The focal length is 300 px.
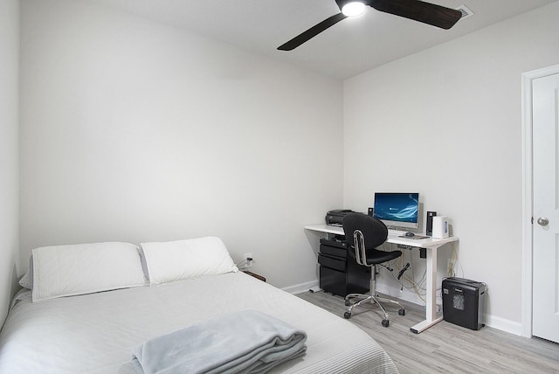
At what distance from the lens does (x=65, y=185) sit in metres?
2.30

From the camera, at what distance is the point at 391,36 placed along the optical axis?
300 centimetres

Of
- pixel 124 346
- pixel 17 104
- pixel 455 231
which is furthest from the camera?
pixel 455 231

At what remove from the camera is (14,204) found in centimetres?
197

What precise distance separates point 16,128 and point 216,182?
1.57 m

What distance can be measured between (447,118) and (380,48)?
1030 mm

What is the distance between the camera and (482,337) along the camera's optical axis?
2.55 metres

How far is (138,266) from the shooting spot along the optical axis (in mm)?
2240

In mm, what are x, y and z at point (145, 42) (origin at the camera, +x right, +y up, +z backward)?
(-1186, 1279, -2670)

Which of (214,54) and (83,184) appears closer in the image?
(83,184)

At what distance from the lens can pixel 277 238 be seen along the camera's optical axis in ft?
11.6

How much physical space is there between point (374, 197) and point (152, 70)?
2.79m

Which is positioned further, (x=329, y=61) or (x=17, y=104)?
(x=329, y=61)

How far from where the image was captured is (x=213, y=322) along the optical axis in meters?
1.31

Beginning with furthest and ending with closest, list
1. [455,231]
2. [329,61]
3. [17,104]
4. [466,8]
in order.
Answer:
[329,61]
[455,231]
[466,8]
[17,104]

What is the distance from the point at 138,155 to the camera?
8.59 ft

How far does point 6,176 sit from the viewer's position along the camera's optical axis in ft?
5.68

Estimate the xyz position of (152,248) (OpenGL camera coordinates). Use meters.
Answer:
(-1.00, -0.48, -2.38)

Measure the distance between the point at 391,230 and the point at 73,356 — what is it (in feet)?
9.97

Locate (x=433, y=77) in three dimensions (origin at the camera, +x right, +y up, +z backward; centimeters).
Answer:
(165, 118, -324)

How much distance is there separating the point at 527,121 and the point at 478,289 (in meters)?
1.51

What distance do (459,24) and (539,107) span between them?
1.01m
